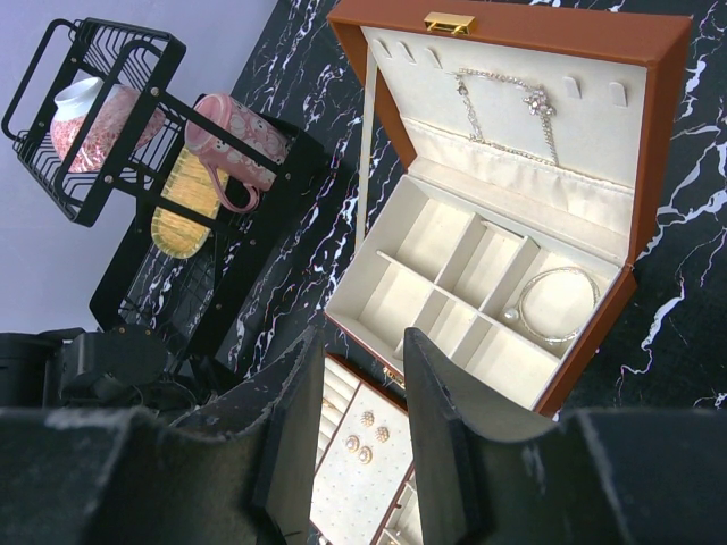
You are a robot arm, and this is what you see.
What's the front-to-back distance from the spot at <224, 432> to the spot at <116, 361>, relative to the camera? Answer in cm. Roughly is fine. 30 cm
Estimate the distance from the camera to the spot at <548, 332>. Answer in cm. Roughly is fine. 39 cm
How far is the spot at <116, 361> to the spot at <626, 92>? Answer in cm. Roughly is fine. 40 cm
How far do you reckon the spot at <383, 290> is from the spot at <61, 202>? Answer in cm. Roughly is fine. 33 cm
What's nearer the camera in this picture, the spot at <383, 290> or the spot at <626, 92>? The spot at <626, 92>
